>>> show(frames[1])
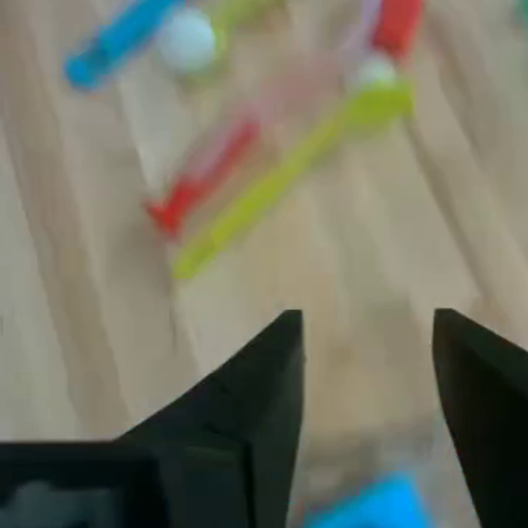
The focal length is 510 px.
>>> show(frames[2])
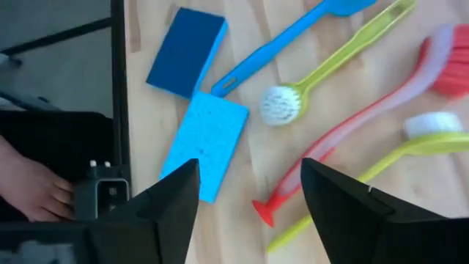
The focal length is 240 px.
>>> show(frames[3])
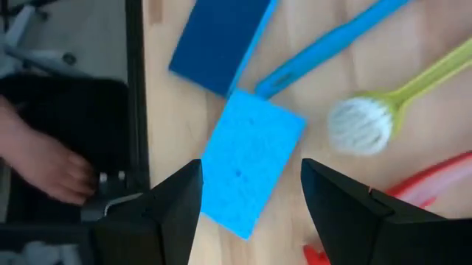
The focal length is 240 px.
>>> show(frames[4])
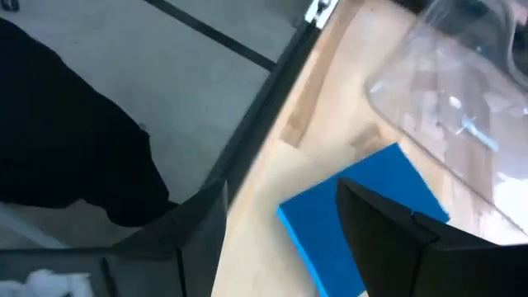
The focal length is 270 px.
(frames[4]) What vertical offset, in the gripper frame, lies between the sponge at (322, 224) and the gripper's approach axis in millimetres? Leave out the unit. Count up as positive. -41
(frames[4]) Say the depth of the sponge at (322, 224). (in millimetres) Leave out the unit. 157
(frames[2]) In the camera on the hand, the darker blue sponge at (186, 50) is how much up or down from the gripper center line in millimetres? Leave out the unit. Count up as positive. 47
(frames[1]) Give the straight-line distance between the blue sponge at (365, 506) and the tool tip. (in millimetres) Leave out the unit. 205
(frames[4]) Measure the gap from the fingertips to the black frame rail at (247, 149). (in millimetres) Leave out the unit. 72
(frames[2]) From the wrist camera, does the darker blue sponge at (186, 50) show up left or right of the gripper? left
